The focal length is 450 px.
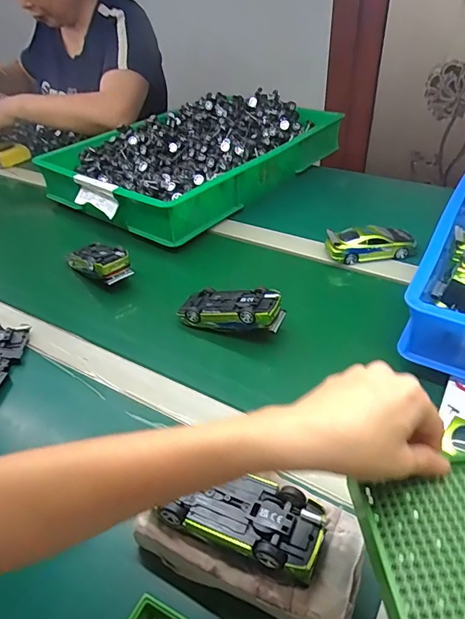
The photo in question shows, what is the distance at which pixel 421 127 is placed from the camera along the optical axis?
1572 mm

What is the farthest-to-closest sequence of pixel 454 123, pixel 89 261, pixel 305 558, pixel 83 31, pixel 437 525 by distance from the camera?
pixel 454 123, pixel 83 31, pixel 89 261, pixel 305 558, pixel 437 525

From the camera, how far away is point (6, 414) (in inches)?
18.47

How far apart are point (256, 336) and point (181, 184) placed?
321mm

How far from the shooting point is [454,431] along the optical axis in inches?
15.16

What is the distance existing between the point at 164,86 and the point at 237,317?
3.103 feet

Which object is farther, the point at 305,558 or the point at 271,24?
the point at 271,24

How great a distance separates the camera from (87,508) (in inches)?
8.84

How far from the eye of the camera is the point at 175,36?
3.963 ft

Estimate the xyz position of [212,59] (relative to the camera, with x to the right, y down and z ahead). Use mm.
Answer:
(-59, -726, 1306)

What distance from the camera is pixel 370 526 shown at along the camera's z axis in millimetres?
261

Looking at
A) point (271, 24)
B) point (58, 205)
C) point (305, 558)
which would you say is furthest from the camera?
point (271, 24)

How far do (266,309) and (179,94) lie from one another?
3.269ft

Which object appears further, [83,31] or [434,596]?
[83,31]

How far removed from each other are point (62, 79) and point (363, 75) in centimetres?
99.1

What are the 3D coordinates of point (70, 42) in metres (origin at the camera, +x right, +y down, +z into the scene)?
(-0.397, -0.656, 1.108)

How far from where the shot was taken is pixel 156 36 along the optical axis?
3.803ft

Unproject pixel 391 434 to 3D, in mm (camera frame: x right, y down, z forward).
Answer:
(89, 70, 251)

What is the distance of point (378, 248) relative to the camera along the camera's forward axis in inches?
25.79

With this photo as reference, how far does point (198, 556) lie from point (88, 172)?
2.339 ft

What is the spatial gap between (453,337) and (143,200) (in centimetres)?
47.4

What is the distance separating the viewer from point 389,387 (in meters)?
0.27
